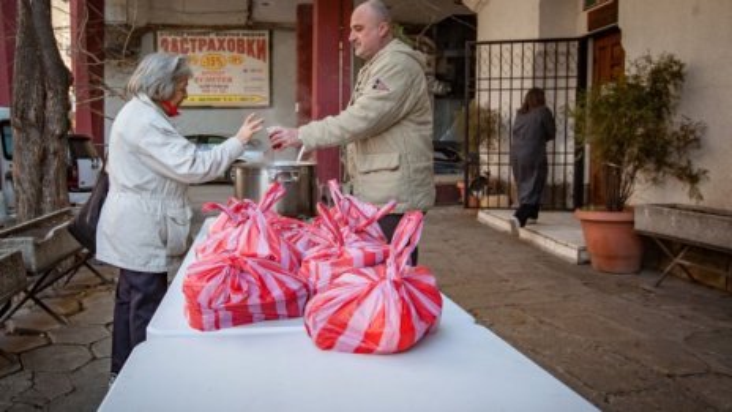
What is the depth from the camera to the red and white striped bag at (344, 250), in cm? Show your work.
Opposite edges: (300, 271), (381, 232)
Physical span across the view ≈ 22.1 cm
Apparent span = √((381 − 300)² + (271 − 232)²) = 90 px
Focal length ≈ 710 px
Depth = focal length × physical span ÷ apparent span = 710 × 22.1 ÷ 90 = 174.3 cm
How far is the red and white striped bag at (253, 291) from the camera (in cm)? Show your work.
Opposite edges: (184, 304), (308, 285)
Physical span across the view ≈ 28.4 cm
Apparent span = √((308 − 184)² + (304 − 285)²) = 125 px
Depth = focal length × physical span ÷ apparent span = 710 × 28.4 ÷ 125 = 161.3 cm
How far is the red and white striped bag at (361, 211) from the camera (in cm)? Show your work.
Opposite edges: (327, 182), (393, 207)
Physical span across the view ≈ 19.9 cm
Apparent span = √((393 − 327)² + (207 − 182)²) = 71 px
Depth = focal length × physical span ÷ apparent span = 710 × 19.9 ÷ 71 = 199.0 cm
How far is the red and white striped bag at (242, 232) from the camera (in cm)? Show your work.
Opposite edges: (196, 253), (300, 253)
Physical span across the view ≈ 27.2 cm
Apparent span = 300 − 196 = 104 px
Depth = focal length × physical span ÷ apparent span = 710 × 27.2 ÷ 104 = 185.7 cm
